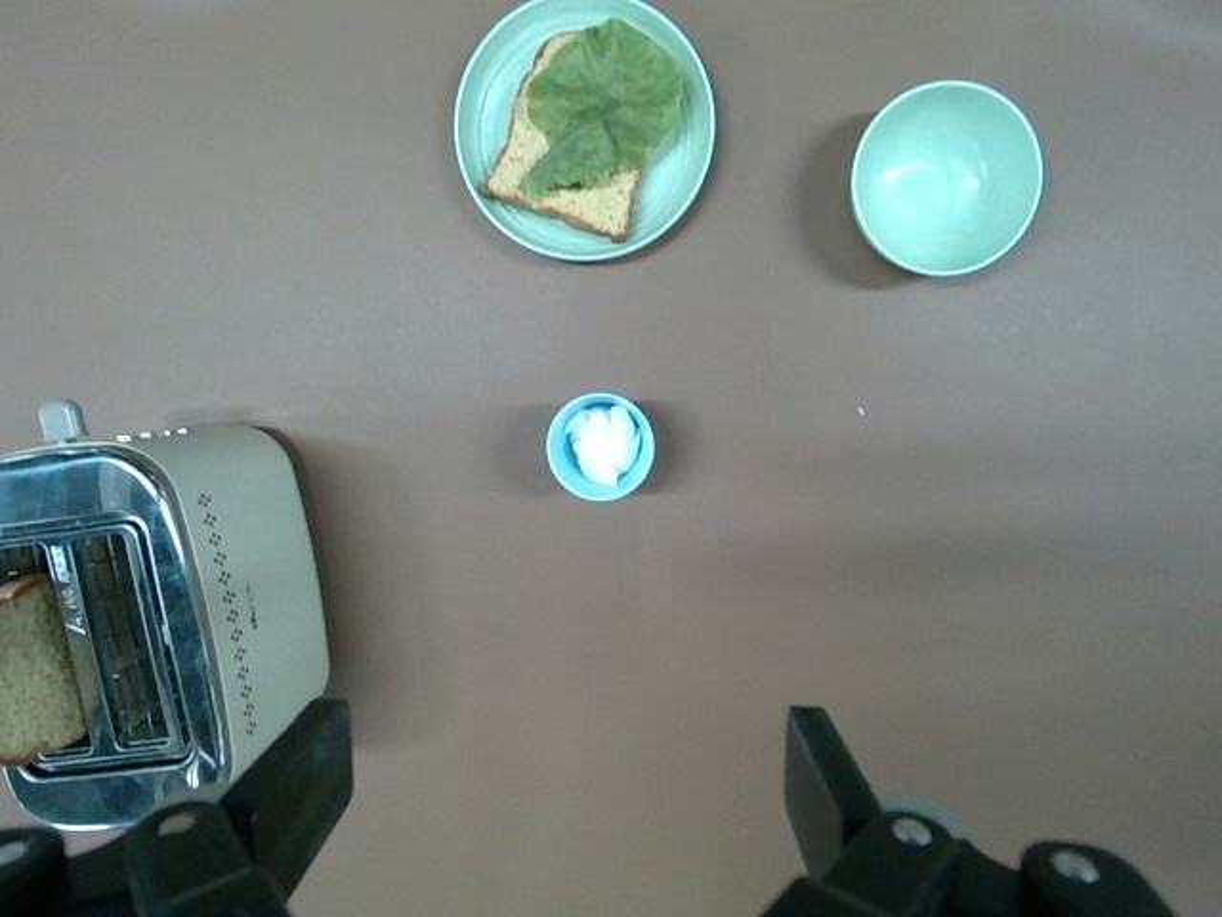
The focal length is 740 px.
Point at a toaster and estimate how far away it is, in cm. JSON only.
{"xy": [167, 535], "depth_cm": 45.2}
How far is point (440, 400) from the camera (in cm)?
61.0
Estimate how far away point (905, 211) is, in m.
0.57
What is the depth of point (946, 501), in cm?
60.7
